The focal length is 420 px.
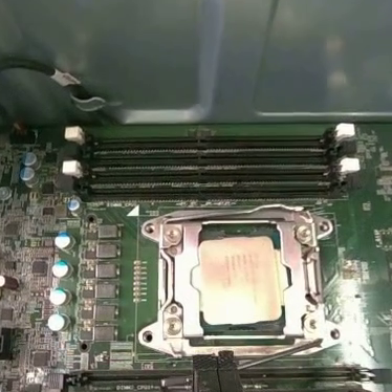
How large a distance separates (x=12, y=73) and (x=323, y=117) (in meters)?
0.167

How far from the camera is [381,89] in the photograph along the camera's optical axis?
21.8 centimetres

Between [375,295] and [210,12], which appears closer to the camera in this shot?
[210,12]

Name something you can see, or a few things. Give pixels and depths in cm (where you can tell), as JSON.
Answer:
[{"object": "cpu cover", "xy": [310, 274], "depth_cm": 21.2}, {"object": "thin wire locking lever", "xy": [281, 355]}]

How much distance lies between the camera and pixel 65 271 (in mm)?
208

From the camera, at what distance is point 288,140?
0.239 metres

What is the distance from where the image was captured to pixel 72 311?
209 mm

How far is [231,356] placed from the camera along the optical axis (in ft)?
0.483

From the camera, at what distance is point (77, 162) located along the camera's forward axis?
8.48 inches

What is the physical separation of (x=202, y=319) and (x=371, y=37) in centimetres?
15.0

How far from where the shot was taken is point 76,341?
0.205 m

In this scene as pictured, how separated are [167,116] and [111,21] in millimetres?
79

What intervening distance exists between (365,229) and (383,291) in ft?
0.112

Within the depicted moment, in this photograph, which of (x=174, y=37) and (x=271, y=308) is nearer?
(x=174, y=37)

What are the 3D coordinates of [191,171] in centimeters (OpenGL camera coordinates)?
(-0.3, 1.3, -23.1)

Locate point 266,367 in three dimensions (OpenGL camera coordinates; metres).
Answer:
(0.035, -0.084, -0.200)

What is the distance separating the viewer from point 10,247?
22.0 centimetres

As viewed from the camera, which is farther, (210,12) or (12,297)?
(12,297)
